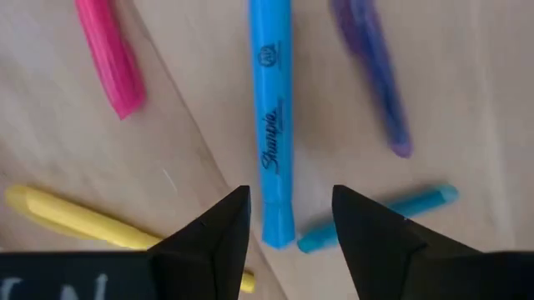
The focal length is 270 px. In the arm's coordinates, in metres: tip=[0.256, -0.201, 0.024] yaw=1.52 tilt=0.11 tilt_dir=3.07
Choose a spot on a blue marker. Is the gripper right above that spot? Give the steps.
Blue marker: pixel (277, 212)
Spot straight below the gripper: (290, 182)
Error right in the picture ~ -0.006 m
Error up in the picture ~ -0.016 m
Picture right, in the arm's axes = (cos(yaw), sin(yaw)) = (cos(1.52), sin(1.52)) = (0.051, 0.999)
Picture up, in the arm's axes = (-sin(yaw), cos(yaw)) = (-0.999, 0.051)
Move = error right * picture right + error up * picture up = -0.006 * (0.051, 0.999) + (-0.016) * (-0.999, 0.051) = (0.016, -0.007) m
Goal = tip + move = (0.256, -0.201) + (0.016, -0.007) = (0.272, -0.208) m
Distance to move = sqrt(0.016**2 + (-0.007)**2) = 0.017 m
Lined up (within 0.02 m)? 0.017 < 0.02, so yes
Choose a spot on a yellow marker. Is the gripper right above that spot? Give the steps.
Yellow marker: pixel (56, 213)
Spot straight below the gripper: (290, 182)
Error right in the picture ~ -0.122 m
Error up in the picture ~ -0.020 m
Picture right, in the arm's axes = (cos(yaw), sin(yaw)) = (cos(1.52), sin(1.52)) = (0.051, 0.999)
Picture up, in the arm's axes = (-sin(yaw), cos(yaw)) = (-0.999, 0.051)
Move = error right * picture right + error up * picture up = -0.122 * (0.051, 0.999) + (-0.020) * (-0.999, 0.051) = (0.014, -0.123) m
Goal = tip + move = (0.256, -0.201) + (0.014, -0.123) = (0.270, -0.324) m
Distance to move = sqrt(0.014**2 + (-0.123)**2) = 0.124 m
Lined up (within 0.02 m)? 0.124 >= 0.02, so no
